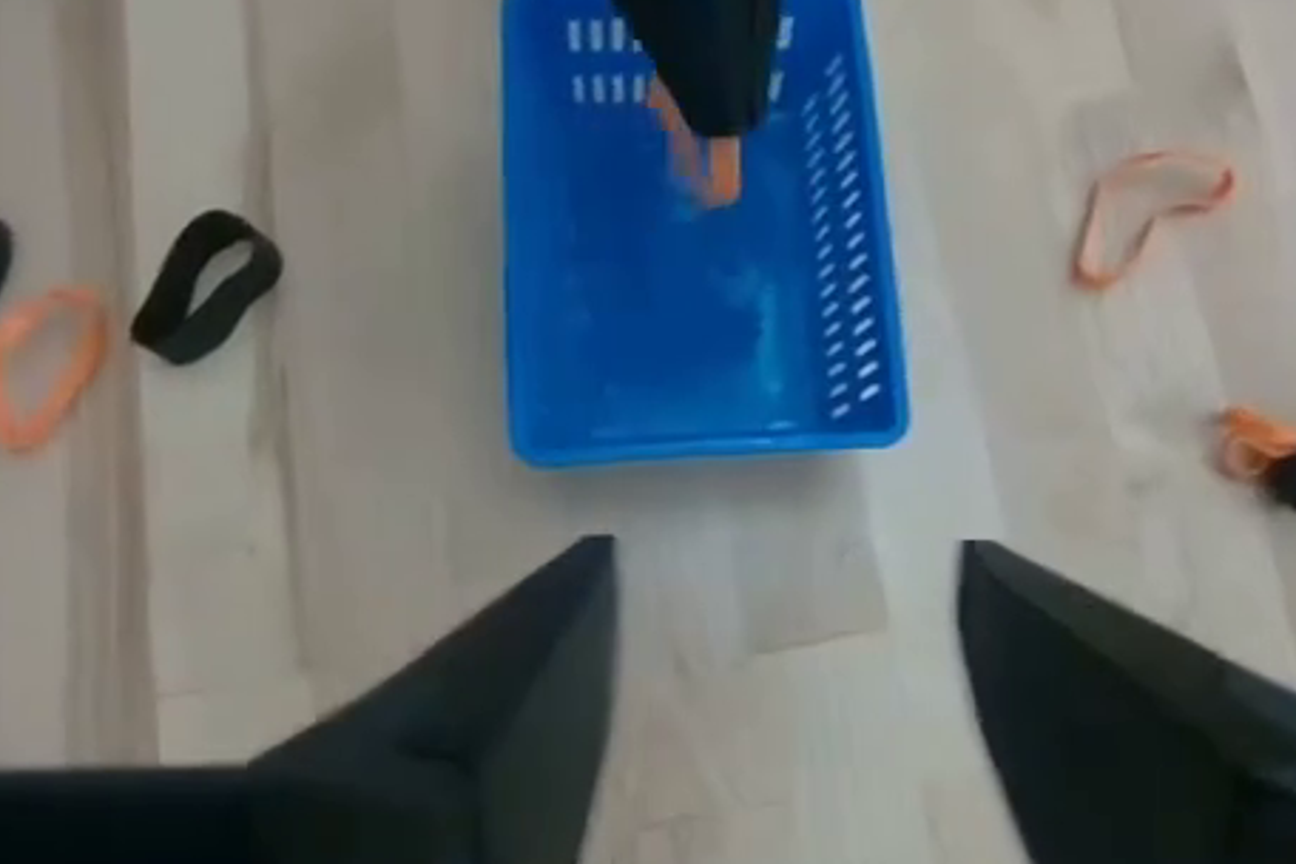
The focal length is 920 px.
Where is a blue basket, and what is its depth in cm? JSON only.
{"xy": [706, 339], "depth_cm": 32.2}
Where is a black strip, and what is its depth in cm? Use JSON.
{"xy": [180, 333], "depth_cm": 29.6}
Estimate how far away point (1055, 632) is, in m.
0.082
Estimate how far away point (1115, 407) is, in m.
0.331
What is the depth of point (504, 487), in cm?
30.8
